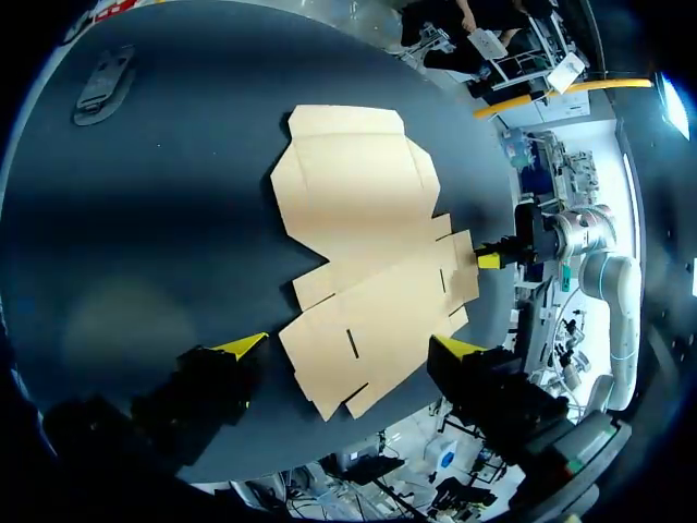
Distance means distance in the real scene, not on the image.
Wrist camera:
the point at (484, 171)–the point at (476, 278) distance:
28 centimetres
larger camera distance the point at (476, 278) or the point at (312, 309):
the point at (476, 278)
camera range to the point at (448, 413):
170 centimetres
